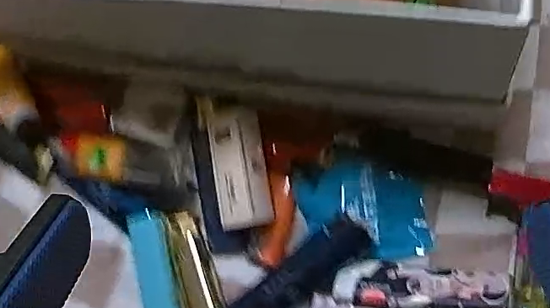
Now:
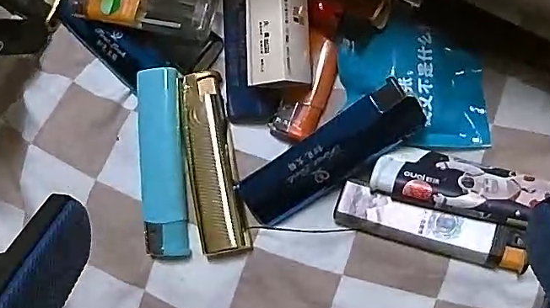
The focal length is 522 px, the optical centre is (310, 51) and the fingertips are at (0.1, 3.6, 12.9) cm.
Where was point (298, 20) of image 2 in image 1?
[257, 169]
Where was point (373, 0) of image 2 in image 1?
[318, 142]
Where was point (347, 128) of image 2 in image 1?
[308, 254]
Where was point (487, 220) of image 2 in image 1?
out of view
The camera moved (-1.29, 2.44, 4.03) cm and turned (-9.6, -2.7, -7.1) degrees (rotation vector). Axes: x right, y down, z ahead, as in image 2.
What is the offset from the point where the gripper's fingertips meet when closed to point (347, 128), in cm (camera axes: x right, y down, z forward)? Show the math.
In image 1: (308, 254)
Lens distortion: small
Corrected for the turn = (308, 254) rotated by (9.6, 2.7, 7.1) degrees = (313, 159)
Disparity in x = 313 − 347 = -34 px
Pixels from centre = 313 − 310 = 3 px
Depth = (focal length × move right − pixels from centre × move ahead) / disparity = (522 × (-1.29) − 3 × 4.03) / (-34) = (-673.38 − 12.09) / (-34) = -685.47 / (-34) = 20.2 cm
Right of the camera = (x − centre x) × depth / focal length = (347 − 310) × 20.2 / 522 = 1.4 cm
Down from the camera = (y − centre y) × depth / focal length = (128 − 51) × 20.2 / 522 = 3.0 cm
From the fingertips = (right, down, depth) − fingertips = (1.4, 3.0, 20.2) − (0.1, 3.6, 12.9) = (1.3, -0.6, 7.3) cm
Would the fingertips close on that exact spot? no
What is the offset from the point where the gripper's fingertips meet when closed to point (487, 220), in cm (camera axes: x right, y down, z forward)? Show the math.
In image 1: out of view, so can't triangulate
Depth ≈ 18.0 cm
Right of the camera ≈ 6.6 cm
Down from the camera ≈ 6.4 cm
From the fingertips = (right, down, depth) − fingertips = (6.6, 6.4, 18.0) − (0.1, 3.6, 12.9) = (6.5, 2.8, 5.1) cm
Would the fingertips close on that exact spot? no
